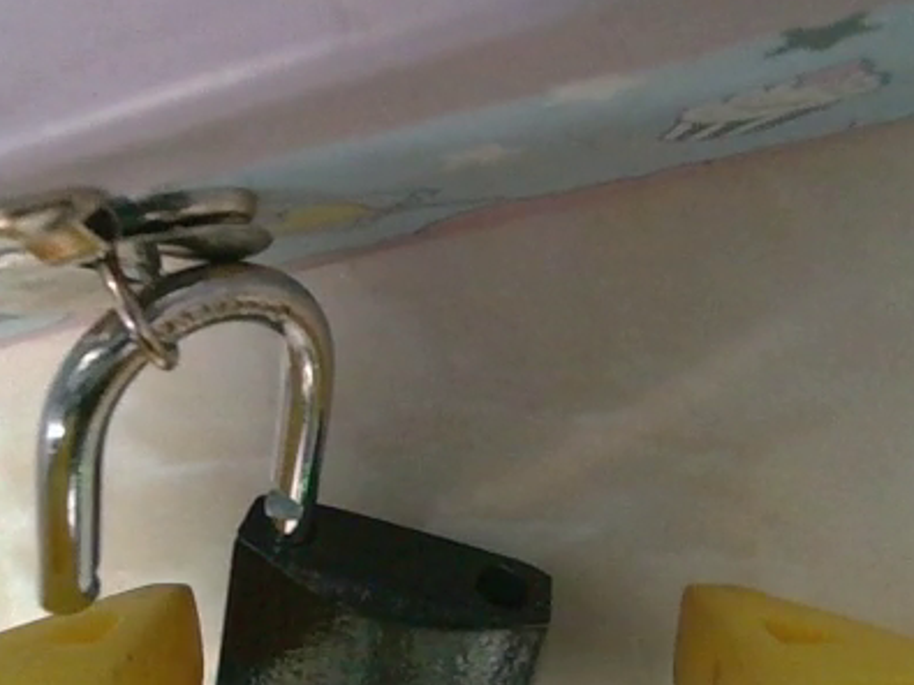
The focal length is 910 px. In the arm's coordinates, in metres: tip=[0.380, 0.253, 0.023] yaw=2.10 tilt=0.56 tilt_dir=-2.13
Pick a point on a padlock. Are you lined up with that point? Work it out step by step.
Padlock: pixel (382, 660)
Going straight down, the gripper lands at: (439, 631)
Offset right in the picture ≈ -0.004 m
Offset up in the picture ≈ 0.000 m
Picture right, in the arm's axes = (cos(yaw), sin(yaw)) = (cos(2.10), sin(2.10)) = (-0.505, 0.863)
Picture up, in the arm's axes = (-sin(yaw), cos(yaw)) = (-0.863, -0.505)
Move = offset right · picture right + offset up · picture up = -0.004 · (-0.505, 0.863) + 0.000 · (-0.863, -0.505) = (0.002, -0.003) m
Target = tip + move = (0.380, 0.253) + (0.002, -0.003) = (0.382, 0.250) m
Length of the move = √(0.002² + (-0.003)²) = 0.004 m
Lined up (within 0.02 m)? 0.004 < 0.02, so yes
